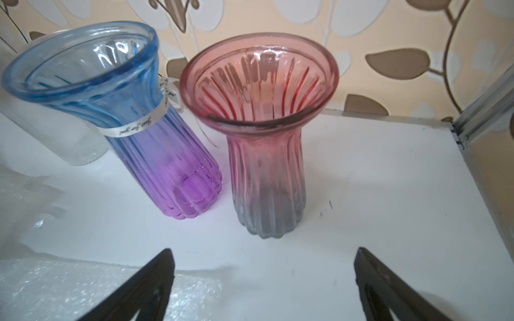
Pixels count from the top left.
<question>Relative move from jaws to the pink-grey vase near (267, 167) (mm)?</question>
<answer>5 millimetres right / 13 millimetres up / 72 millimetres forward</answer>
